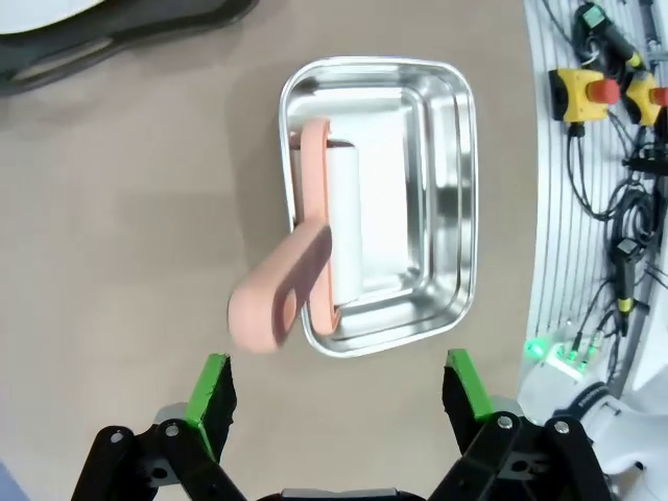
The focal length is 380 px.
How far is point (556, 403) from me, looking through this camera? A rough figure will do. 53 centimetres
What's the length of the vector from point (398, 476) to point (57, 285)? A rough figure will do. 39 centimetres
How far does point (398, 476) lie from the point of view of this shot? A rough figure will do. 38 centimetres
From this vantage point, how far off is point (594, 483)? A rough figure will do. 7 centimetres
